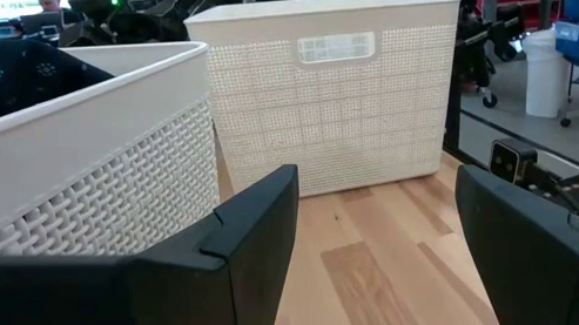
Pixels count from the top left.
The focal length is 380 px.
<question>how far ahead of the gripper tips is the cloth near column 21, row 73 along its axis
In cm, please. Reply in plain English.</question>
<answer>Along where the gripper points, the separation between its tips and the cloth near column 21, row 73 is 11.3 cm.</answer>
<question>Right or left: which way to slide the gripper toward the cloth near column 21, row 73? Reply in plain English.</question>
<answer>The cloth near column 21, row 73 is positioned to the gripper's left.</answer>
